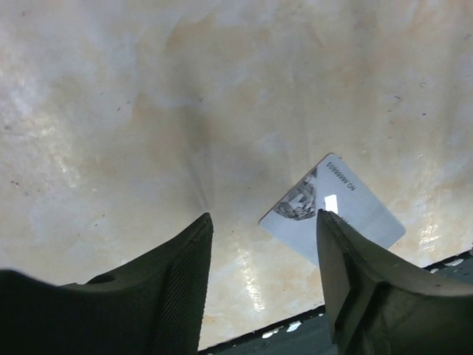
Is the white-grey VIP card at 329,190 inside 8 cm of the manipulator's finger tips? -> yes
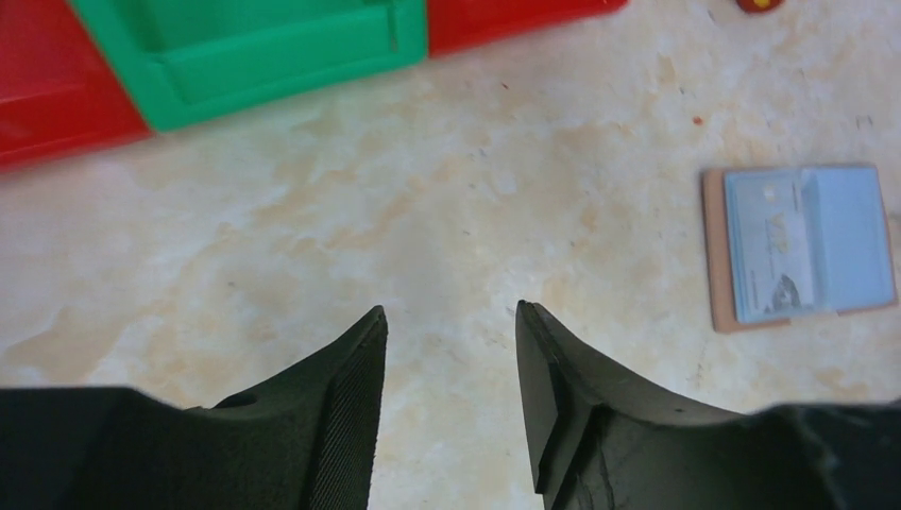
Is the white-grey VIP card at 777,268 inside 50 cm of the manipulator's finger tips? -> yes
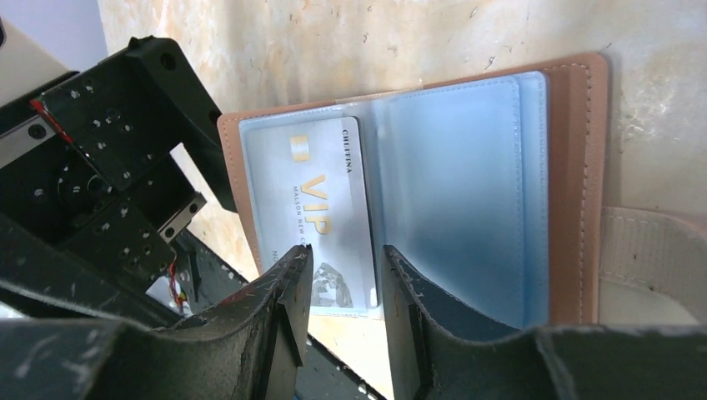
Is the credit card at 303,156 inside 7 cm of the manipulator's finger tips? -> yes
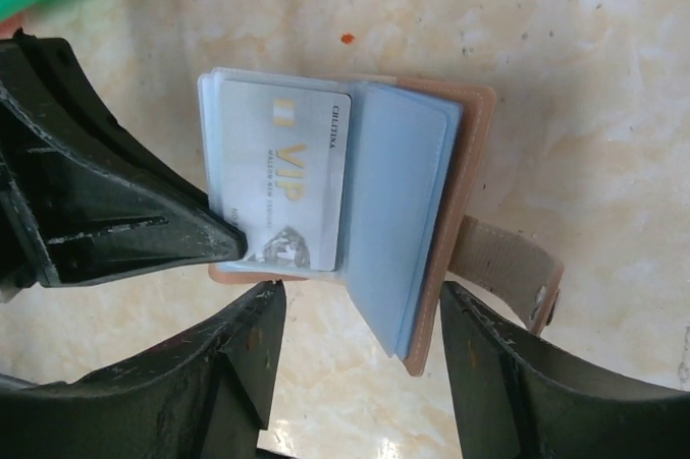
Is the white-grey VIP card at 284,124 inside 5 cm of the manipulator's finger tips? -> no
